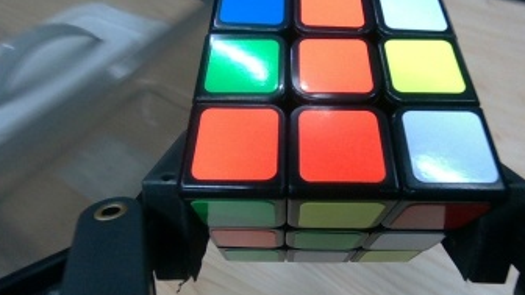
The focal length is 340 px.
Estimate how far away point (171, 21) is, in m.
0.419
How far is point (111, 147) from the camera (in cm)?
28.5
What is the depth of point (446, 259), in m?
0.215
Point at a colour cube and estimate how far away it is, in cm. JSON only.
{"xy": [342, 166], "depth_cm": 6.5}
